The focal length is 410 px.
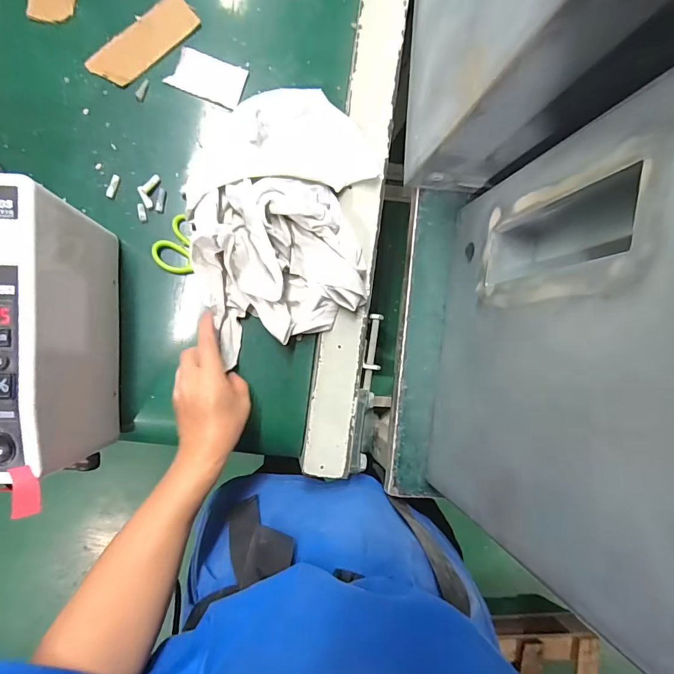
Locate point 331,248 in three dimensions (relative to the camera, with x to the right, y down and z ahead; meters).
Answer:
(-0.006, -0.084, 0.401)

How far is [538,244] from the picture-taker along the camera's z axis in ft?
1.299

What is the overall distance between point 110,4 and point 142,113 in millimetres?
107

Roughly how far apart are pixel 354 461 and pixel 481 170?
12.95 inches

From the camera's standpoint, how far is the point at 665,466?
200 millimetres

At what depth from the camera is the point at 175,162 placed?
418 millimetres

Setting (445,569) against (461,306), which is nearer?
(445,569)

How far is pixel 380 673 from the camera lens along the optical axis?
18.8cm

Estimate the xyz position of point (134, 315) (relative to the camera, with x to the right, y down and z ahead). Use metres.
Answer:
(-0.208, -0.021, 0.407)

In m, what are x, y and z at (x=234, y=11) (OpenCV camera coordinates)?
(-0.106, -0.327, 0.428)

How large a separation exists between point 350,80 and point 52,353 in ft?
1.278

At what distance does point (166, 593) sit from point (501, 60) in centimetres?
42.6

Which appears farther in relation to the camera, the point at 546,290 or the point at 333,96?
the point at 333,96

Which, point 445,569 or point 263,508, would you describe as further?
point 263,508

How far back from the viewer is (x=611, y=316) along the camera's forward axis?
0.803 feet

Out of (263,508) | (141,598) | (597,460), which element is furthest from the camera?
(263,508)

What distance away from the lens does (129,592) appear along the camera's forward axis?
0.856ft

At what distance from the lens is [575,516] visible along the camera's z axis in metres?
0.248

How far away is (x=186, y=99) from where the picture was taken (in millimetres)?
419

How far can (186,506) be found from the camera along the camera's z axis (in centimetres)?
30.5

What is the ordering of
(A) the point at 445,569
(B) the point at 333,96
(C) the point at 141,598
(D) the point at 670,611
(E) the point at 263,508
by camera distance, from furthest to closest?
1. (B) the point at 333,96
2. (E) the point at 263,508
3. (A) the point at 445,569
4. (C) the point at 141,598
5. (D) the point at 670,611

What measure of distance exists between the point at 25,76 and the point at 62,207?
8.38 inches

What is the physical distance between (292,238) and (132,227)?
168mm
